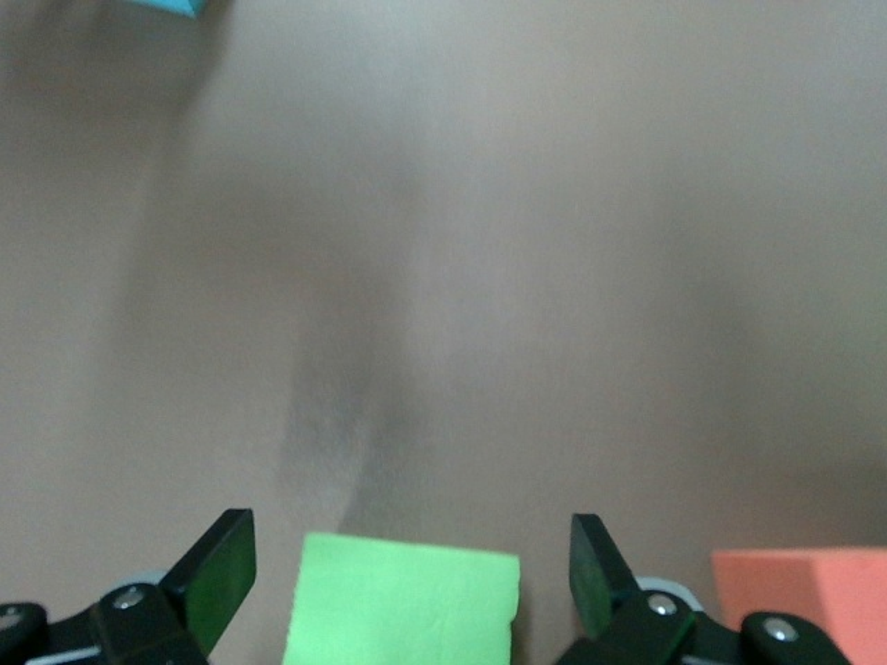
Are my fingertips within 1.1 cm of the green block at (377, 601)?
no
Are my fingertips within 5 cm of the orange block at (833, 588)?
no
